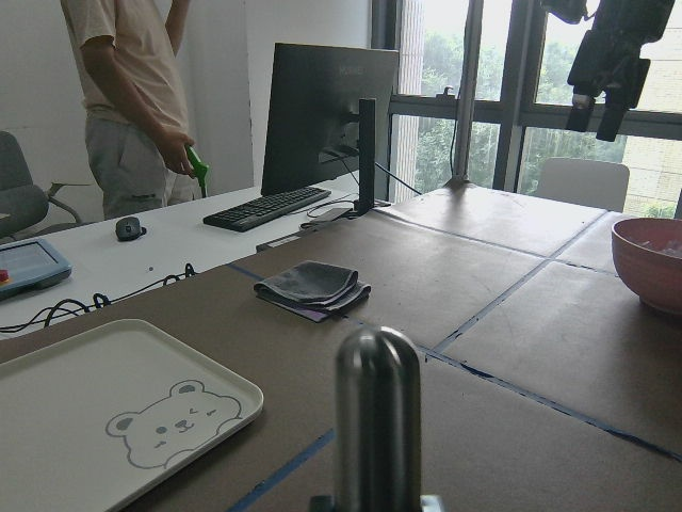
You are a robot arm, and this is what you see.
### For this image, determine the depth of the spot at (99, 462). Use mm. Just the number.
422

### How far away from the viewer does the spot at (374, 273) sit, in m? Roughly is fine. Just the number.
0.81

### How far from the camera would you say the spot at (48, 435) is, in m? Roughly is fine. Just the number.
0.45

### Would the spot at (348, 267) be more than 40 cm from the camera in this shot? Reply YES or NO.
YES

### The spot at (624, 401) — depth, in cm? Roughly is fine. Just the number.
51

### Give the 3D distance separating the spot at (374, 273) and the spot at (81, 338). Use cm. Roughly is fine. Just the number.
43

